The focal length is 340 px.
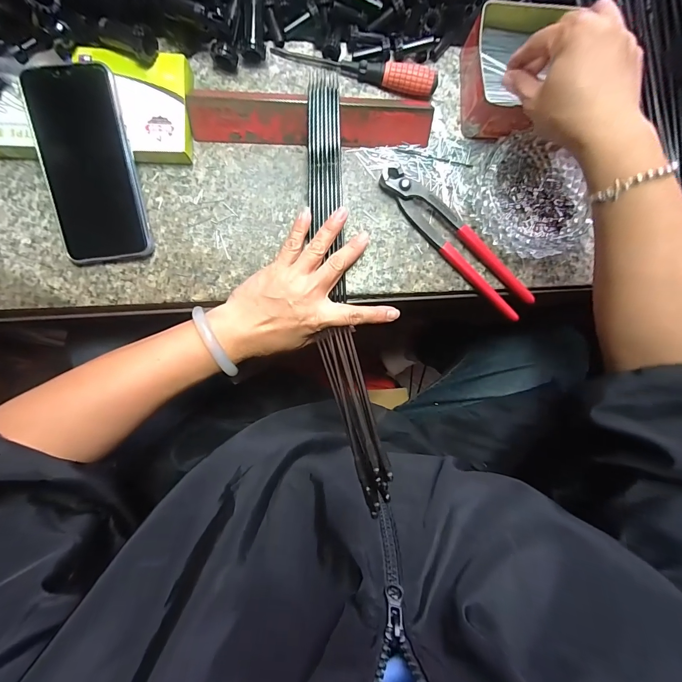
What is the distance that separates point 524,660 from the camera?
160 millimetres

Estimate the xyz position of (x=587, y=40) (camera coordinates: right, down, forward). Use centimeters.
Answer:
(17.3, -21.1, 23.9)

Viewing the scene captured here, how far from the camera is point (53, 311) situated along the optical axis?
1.051 feet

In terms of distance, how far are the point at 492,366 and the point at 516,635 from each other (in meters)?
0.347

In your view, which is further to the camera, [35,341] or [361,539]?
[35,341]

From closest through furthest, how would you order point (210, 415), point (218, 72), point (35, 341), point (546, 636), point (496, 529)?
1. point (546, 636)
2. point (496, 529)
3. point (218, 72)
4. point (210, 415)
5. point (35, 341)

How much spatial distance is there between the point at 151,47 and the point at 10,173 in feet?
0.571

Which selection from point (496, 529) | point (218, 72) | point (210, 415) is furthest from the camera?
point (210, 415)

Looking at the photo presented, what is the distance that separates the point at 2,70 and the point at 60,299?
0.187 metres

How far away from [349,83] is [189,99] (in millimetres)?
157

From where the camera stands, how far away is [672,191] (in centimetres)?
23.3

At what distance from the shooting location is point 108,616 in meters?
0.163

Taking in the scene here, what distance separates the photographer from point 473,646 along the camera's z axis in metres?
0.157

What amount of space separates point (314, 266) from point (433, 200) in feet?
0.455

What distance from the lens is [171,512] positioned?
0.715 feet

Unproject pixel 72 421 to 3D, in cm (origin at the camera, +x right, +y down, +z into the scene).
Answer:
(-18.8, 5.6, 23.8)

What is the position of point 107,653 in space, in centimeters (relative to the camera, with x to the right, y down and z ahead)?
(-10.4, 14.0, 15.2)

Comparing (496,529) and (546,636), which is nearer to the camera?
(546,636)

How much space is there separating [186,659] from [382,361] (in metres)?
0.693

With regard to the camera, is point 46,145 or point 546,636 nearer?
point 546,636

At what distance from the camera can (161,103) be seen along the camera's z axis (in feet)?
1.000

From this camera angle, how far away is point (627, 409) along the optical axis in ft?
0.793

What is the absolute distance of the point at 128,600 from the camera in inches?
6.74
